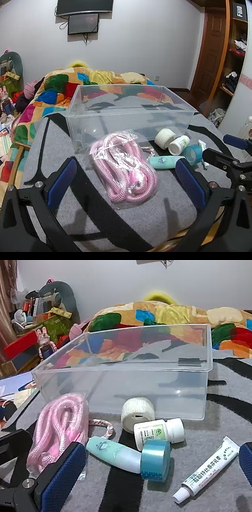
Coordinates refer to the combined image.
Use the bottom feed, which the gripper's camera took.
**Which has the larger distance to the camera, the teal tape roll at (x=155, y=459) or the white pill bottle at (x=159, y=430)?**
The white pill bottle

**Which has the larger distance to the camera, the pale green bottle at (x=113, y=452) or the spot at (x=146, y=283)?**
The spot at (x=146, y=283)

**Which has the larger distance to the camera, the white bandage roll at (x=137, y=412) or the white ointment tube at (x=206, y=470)?**
The white bandage roll

